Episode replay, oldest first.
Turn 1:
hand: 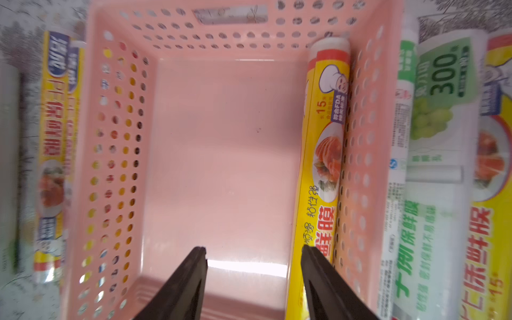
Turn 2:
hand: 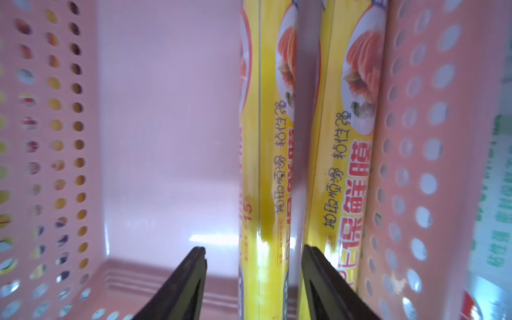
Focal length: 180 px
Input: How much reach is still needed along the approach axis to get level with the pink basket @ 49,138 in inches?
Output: 2.6 inches along the approach axis.
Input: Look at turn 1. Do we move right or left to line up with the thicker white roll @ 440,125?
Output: For the thicker white roll @ 440,125, it's right.
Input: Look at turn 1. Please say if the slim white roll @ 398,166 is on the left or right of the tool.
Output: Right, as far as I can tell.
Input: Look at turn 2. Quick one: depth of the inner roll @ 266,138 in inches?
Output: Roughly 4.4 inches from the viewpoint.
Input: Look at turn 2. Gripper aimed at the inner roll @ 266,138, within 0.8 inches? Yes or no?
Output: No.
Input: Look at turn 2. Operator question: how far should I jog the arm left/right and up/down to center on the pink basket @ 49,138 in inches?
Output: 6.2 inches to the left and 1.5 inches up should do it.
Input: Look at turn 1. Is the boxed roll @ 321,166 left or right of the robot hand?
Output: Easy: right.
